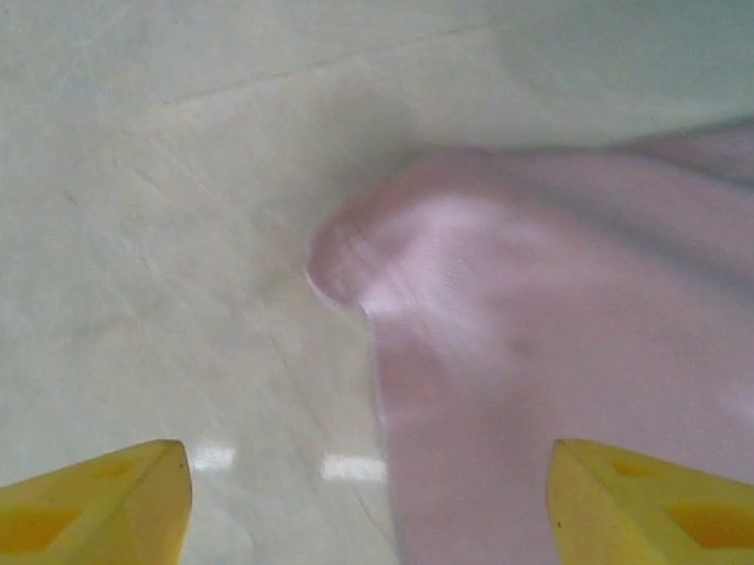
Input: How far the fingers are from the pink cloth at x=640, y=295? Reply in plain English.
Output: Around 0.123m, I'd say.
